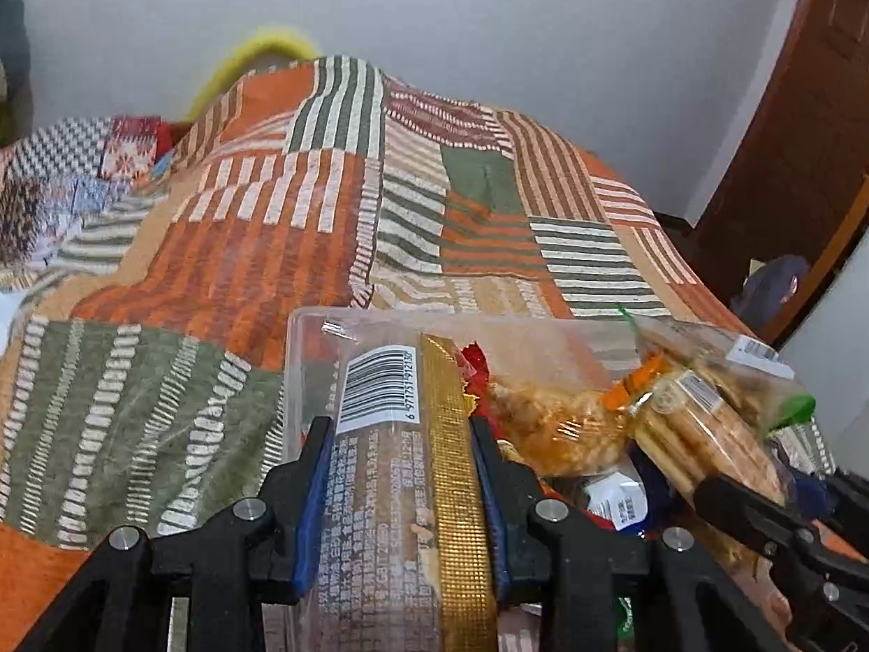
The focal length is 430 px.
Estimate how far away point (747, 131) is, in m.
1.45
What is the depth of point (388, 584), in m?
0.07
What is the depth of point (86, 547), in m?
0.13
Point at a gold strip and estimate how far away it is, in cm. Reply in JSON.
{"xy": [470, 651], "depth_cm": 6.2}
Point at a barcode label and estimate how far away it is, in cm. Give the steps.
Pixel: (381, 380)
Opposite edges: (342, 390), (417, 386)
Apparent size = sqrt((417 - 342)**2 + (390 - 386)**2) = 75 px
Physical size ~ 2.1 cm
Distance from the camera = focal length * physical size / apparent size = 430 * 2.1 / 75 = 12.0 cm
